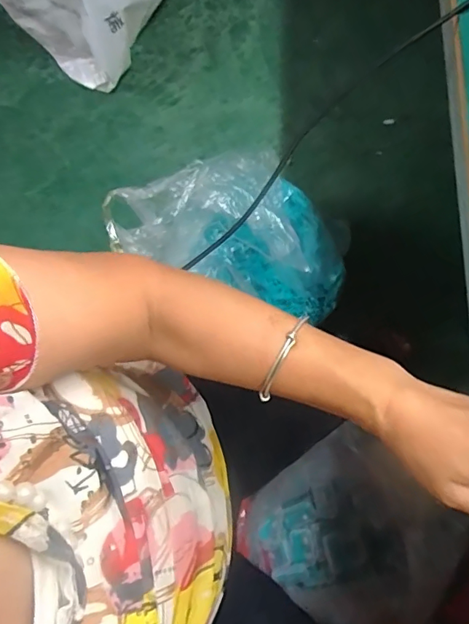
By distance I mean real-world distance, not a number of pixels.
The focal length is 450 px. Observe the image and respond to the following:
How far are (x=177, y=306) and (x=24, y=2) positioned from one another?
113.6cm

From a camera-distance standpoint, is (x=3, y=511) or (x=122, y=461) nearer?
(x=3, y=511)

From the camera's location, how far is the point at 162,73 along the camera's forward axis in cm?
124.4

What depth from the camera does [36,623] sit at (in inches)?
8.62

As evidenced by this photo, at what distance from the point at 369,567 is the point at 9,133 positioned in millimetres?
1298

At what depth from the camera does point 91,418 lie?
0.989ft

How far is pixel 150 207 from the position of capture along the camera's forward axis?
2.594 ft

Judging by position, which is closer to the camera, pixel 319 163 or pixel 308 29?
pixel 319 163

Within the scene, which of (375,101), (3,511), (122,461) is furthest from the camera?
(375,101)

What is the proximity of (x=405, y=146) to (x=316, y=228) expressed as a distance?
1.384 ft

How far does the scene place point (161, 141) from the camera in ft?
4.032

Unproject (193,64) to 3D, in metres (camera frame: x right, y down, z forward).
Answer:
(-0.111, -0.693, 1.252)

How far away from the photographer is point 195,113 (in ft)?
4.027

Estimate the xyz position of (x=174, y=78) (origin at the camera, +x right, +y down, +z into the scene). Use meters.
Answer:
(-0.163, -0.648, 1.249)

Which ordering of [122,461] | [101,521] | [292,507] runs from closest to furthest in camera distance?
[101,521], [122,461], [292,507]

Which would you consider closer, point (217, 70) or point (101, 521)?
point (101, 521)

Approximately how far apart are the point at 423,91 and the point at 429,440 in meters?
1.003

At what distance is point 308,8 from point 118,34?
0.536m

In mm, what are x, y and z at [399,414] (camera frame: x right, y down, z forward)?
(107, 66, 289)

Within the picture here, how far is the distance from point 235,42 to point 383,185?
0.584 meters

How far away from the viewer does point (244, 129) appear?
3.973 feet

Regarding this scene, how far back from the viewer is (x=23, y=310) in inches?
9.19

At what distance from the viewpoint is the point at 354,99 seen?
3.409 ft
